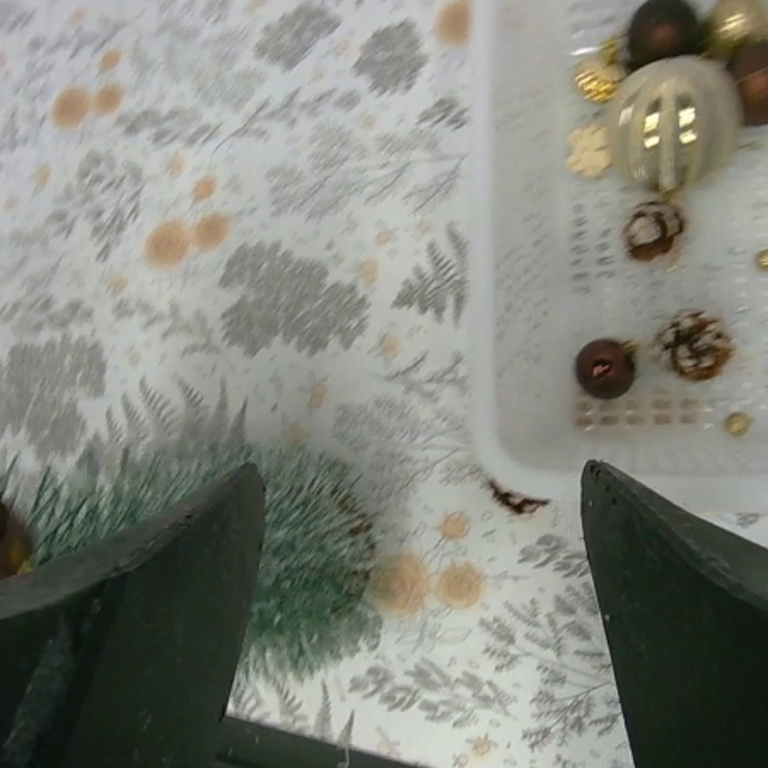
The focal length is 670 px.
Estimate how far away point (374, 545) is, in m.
0.452
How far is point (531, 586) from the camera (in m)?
0.420
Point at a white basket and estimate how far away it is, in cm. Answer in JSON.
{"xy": [676, 444], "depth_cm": 40.5}
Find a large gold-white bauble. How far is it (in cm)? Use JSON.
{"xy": [663, 125], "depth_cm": 37.0}
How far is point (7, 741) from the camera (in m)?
0.061
